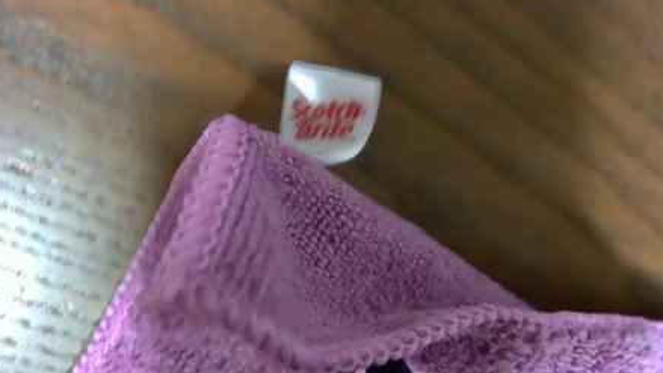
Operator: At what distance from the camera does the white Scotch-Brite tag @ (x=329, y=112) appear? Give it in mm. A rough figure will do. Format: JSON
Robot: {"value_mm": 107}
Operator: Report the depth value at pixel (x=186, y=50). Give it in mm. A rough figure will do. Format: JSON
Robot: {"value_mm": 98}
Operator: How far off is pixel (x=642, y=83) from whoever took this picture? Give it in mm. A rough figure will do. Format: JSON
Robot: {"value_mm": 133}
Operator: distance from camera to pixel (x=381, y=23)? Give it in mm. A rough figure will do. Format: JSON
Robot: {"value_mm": 108}
